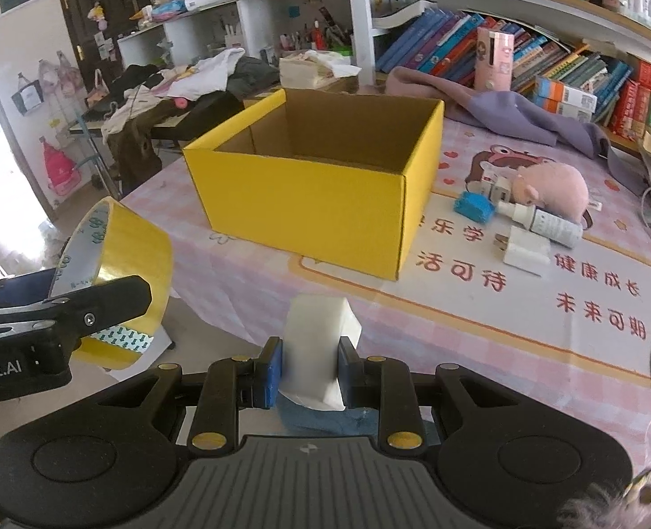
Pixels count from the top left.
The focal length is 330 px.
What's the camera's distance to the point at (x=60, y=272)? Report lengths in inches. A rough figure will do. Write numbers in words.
six inches
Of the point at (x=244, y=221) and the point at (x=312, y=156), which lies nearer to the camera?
the point at (x=244, y=221)
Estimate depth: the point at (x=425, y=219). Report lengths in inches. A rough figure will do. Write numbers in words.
fifteen inches
